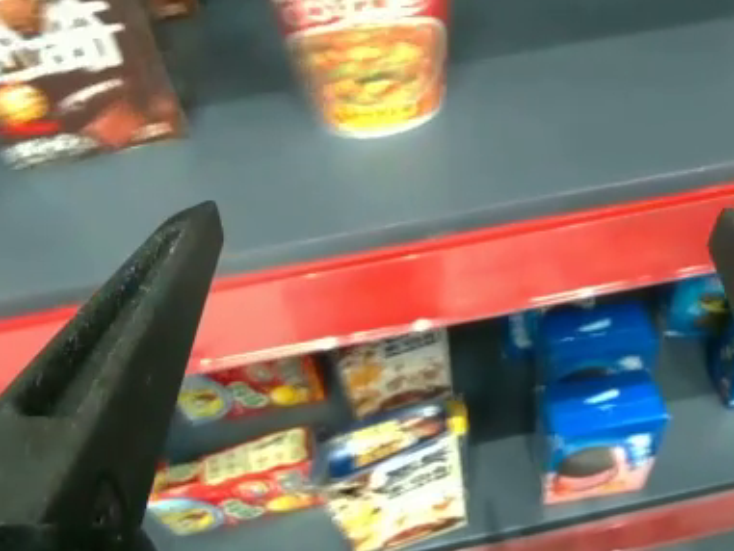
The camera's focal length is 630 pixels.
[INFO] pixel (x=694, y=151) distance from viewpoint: 27 centimeters.
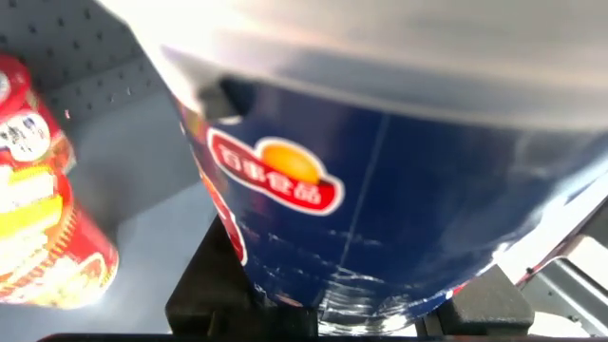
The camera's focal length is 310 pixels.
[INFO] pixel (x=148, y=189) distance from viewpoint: 32 centimeters.
